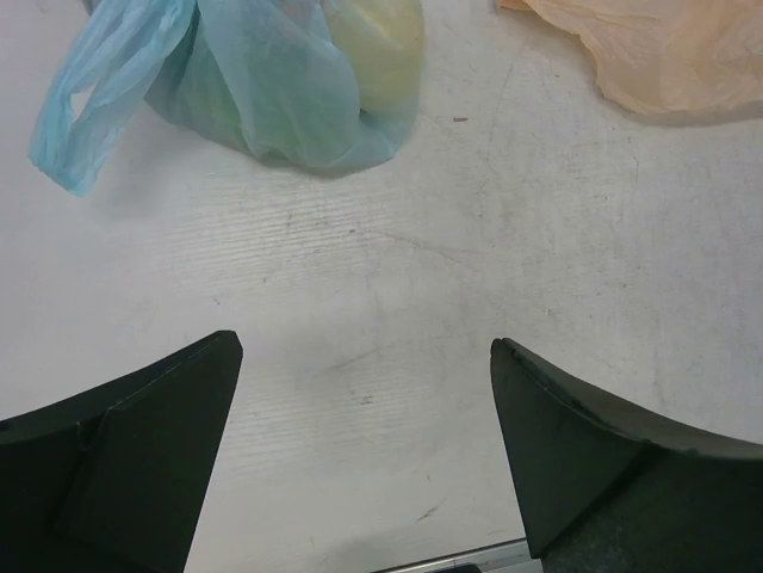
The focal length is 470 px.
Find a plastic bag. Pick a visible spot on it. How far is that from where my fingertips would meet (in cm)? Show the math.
Where the fingertips would meet: at (363, 346), depth ≈ 14.9 cm
Plastic bag: at (250, 72), depth ≈ 26.3 cm
Ahead = object depth - fingertip depth = 26.3 - 14.9 = 11.4 cm
Right of the fingertips ≈ -6.7 cm
Down from the fingertips ≈ -14.1 cm
Straight-line distance = √(ahead² + right² + down²) = √(11.4² + (-6.7)² + (-14.1)²) = 19.3 cm
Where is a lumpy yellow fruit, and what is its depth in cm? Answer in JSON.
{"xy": [379, 32], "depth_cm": 27.8}
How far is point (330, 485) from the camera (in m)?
0.362
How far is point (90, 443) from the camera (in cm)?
7.6
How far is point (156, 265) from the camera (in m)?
0.341
